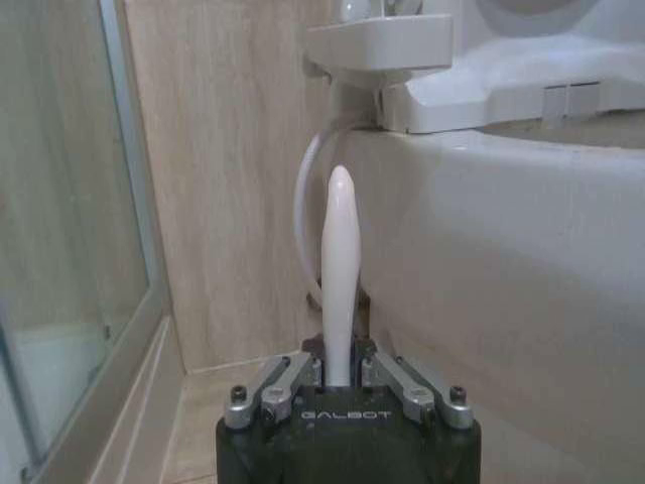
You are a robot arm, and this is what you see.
How far away from the viewer does the brush seen at x=340, y=273 sit? Round it.
Answer:
Looks like 17 cm.
What's the as-the-crow-flies distance from the brush seen at x=340, y=273 to pixel x=208, y=83? Round it.
Answer:
That's roughly 63 cm.
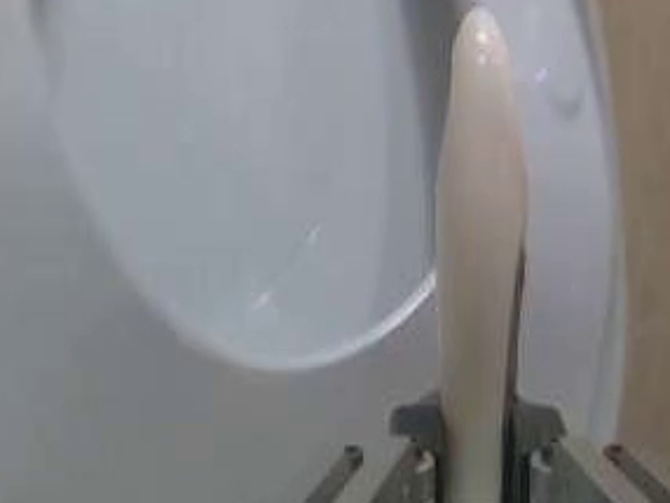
How far away from the viewer does the handle seen at x=481, y=202 sit? Round it.
Answer:
Looks like 17 cm.
What's the as-the-crow-flies distance from pixel x=584, y=185 to the handle seen at x=481, y=202? Round it.
Answer:
That's roughly 24 cm.
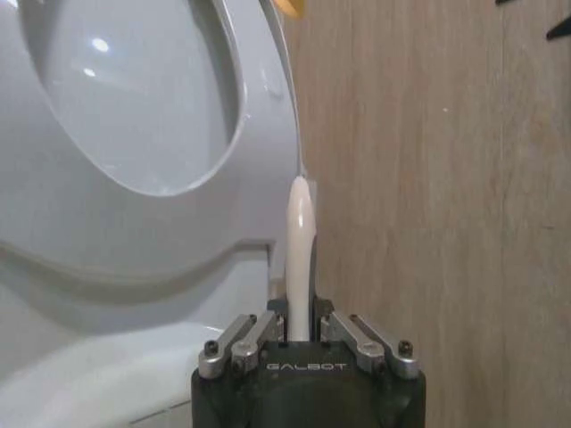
How far away from the viewer does the toilet brush seen at x=299, y=258 sit? Round it.
Answer:
Looks like 19 cm.
What's the as-the-crow-flies distance from pixel x=115, y=144 to pixel x=466, y=281? Round it.
Answer:
That's roughly 57 cm.
